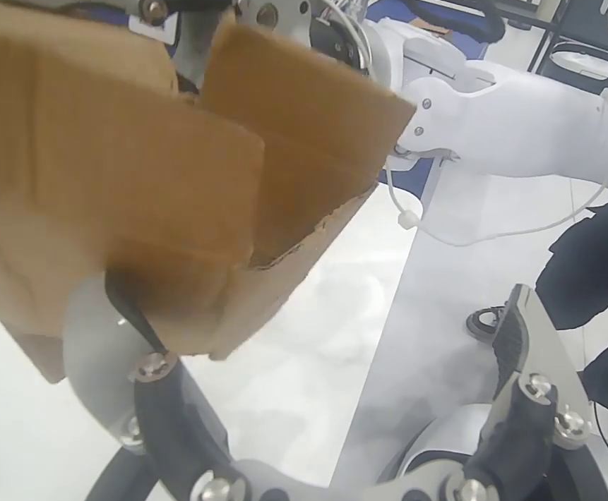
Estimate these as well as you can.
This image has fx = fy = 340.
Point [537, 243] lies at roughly 147.2 cm from the camera.
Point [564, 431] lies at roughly 7.0 cm from the camera.
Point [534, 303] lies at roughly 10.2 cm from the camera.
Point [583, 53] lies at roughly 235.9 cm from the camera.
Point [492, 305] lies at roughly 125.8 cm from the camera.
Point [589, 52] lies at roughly 241.6 cm from the camera.
